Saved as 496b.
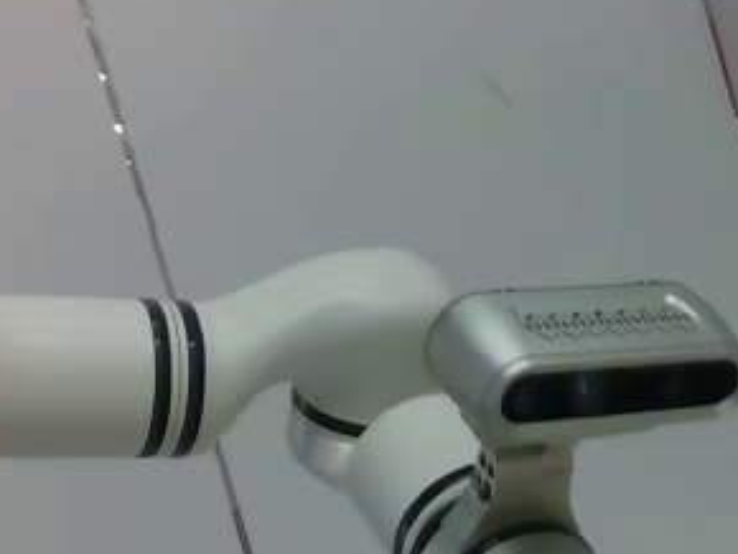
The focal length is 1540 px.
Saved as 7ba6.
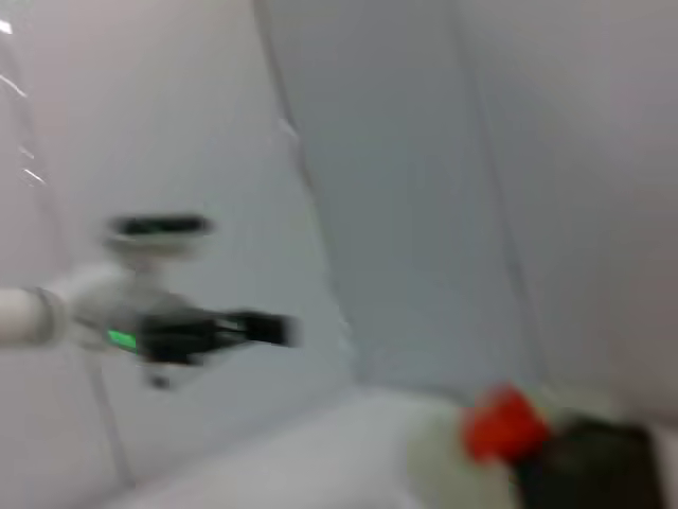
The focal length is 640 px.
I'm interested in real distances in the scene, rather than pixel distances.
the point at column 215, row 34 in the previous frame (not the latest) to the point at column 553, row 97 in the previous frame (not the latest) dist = 22.6 centimetres
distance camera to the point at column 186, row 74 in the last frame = 103.7 centimetres
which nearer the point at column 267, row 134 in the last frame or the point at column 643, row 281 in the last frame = the point at column 643, row 281 in the last frame
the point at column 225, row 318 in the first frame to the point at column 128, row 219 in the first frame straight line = 34.7 centimetres
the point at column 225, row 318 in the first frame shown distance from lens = 60.9 centimetres
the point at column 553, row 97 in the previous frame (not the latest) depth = 103.2 centimetres
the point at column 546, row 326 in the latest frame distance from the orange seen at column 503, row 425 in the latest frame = 19.0 centimetres
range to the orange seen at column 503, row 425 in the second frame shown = 65.1 centimetres
